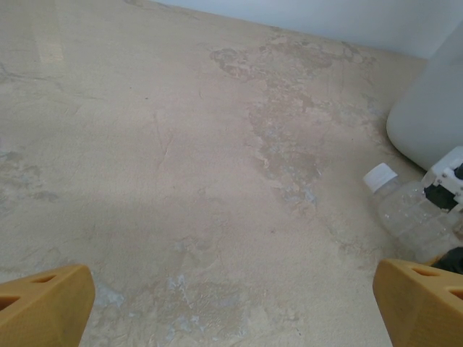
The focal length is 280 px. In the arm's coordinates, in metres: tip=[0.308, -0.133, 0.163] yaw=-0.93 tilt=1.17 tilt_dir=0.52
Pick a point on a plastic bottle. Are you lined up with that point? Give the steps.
Plastic bottle: at (414, 220)
Spot straight below the gripper: (173, 343)
Error right in the picture ≈ 0.222 m
Error up in the picture ≈ 0.112 m
Picture right, in the arm's axes = (cos(yaw), sin(yaw)) = (cos(-0.93), sin(-0.93)) = (0.598, -0.802)
Picture up, in the arm's axes = (-sin(yaw), cos(yaw)) = (0.802, 0.598)
Move = error right * picture right + error up * picture up = 0.222 * (0.598, -0.802) + 0.112 * (0.802, 0.598) = (0.223, -0.111) m
Target = tip + move = (0.308, -0.133) + (0.223, -0.111) = (0.531, -0.244) m
Length of the move = sqrt(0.223^2 + (-0.111)^2) = 0.249 m
Lined up (within 0.02 m)? 0.249 >= 0.02, so no
